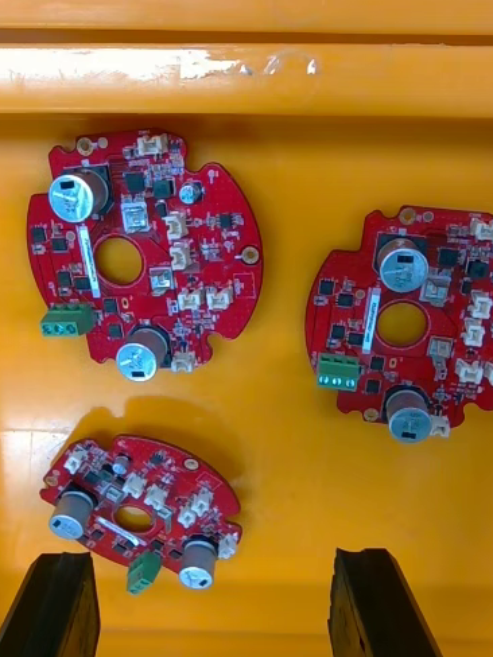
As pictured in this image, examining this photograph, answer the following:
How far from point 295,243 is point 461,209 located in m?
0.062

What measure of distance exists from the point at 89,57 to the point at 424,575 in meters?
0.278

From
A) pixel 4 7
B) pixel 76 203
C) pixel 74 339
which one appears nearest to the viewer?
pixel 4 7

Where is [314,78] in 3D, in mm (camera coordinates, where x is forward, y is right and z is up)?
(121, 16, 58)

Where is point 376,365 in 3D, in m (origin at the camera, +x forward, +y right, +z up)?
(0.217, 0.052, -0.015)

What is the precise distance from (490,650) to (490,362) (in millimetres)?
187

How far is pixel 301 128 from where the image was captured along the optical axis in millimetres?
186

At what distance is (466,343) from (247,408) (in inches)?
3.65

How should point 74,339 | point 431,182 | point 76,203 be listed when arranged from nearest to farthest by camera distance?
point 76,203
point 431,182
point 74,339

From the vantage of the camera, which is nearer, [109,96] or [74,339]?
[109,96]

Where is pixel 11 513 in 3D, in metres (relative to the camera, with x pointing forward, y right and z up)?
(0.259, -0.118, -0.093)

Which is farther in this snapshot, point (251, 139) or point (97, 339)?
point (97, 339)

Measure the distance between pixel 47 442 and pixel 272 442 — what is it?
104mm

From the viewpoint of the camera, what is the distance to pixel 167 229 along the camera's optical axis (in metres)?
0.185

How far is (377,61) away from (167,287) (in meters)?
0.107

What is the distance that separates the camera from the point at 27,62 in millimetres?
119

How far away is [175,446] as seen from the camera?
0.795 ft

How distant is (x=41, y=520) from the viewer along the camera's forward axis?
0.261 m

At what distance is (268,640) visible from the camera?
291 millimetres

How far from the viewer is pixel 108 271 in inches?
7.95

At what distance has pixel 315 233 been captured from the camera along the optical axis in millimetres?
201

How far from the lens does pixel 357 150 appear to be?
0.620ft
